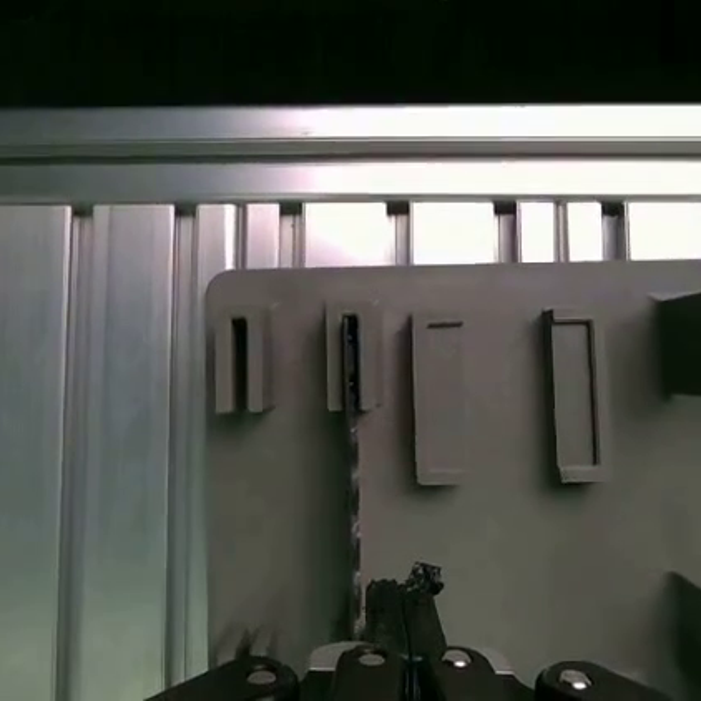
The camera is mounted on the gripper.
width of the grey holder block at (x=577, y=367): 19 mm
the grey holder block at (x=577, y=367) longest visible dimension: 57 mm
